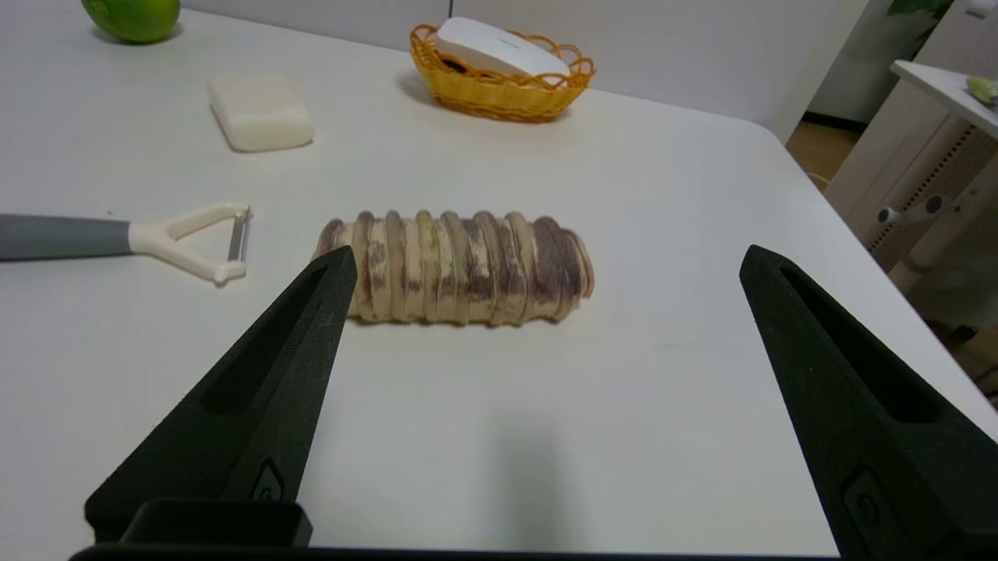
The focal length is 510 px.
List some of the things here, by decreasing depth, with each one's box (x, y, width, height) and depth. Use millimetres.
white cabinet: [453, 0, 414, 140], 572 mm
white block: [435, 17, 135, 59], 464 mm
orange wicker basket: [410, 24, 186, 98], 462 mm
white block: [208, 74, 106, 78], 369 mm
brown striped ridged roll: [313, 211, 282, 114], 264 mm
grey and white peeler: [0, 203, 250, 82], 256 mm

